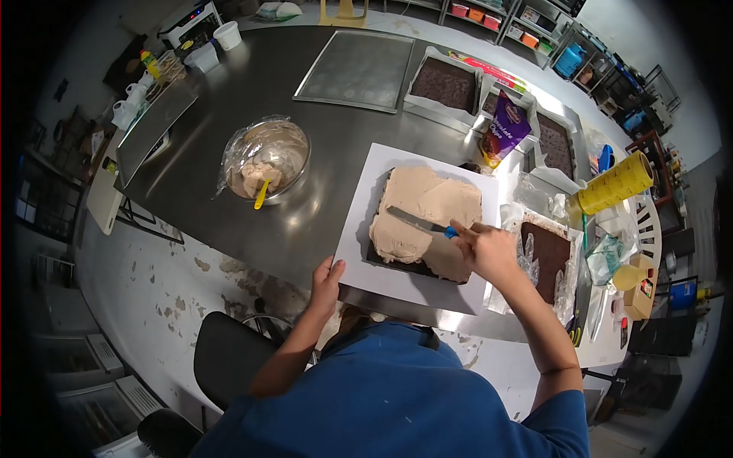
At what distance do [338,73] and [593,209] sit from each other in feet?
3.253

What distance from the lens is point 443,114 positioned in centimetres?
56.8

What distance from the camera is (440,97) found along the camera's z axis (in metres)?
0.621

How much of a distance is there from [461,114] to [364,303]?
1.874ft

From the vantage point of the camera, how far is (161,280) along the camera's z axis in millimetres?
1184

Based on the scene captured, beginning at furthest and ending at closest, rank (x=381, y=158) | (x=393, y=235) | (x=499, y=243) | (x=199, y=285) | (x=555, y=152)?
(x=199, y=285)
(x=555, y=152)
(x=381, y=158)
(x=393, y=235)
(x=499, y=243)

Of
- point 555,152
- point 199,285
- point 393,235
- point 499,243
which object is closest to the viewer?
point 499,243

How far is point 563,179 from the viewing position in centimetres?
53.3

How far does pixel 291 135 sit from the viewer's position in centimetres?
52.6

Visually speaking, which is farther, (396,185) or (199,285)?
(199,285)

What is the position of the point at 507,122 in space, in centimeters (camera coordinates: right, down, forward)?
(32.4, -26.0, 45.9)

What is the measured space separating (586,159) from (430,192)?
0.824 m

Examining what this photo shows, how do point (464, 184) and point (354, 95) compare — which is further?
point (354, 95)

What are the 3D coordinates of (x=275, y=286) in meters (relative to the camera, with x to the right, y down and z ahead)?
(-0.557, 0.322, 1.219)

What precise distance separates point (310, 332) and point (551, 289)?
24.51 inches

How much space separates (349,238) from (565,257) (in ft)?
2.022

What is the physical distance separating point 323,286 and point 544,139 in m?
0.830

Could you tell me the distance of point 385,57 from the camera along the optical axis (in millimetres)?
679

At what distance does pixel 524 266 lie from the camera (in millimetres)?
493

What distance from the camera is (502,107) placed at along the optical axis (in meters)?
0.459

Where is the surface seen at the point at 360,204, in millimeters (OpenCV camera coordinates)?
(-25, -48, 454)

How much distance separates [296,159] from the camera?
0.573 m

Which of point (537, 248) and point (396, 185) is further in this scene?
point (537, 248)
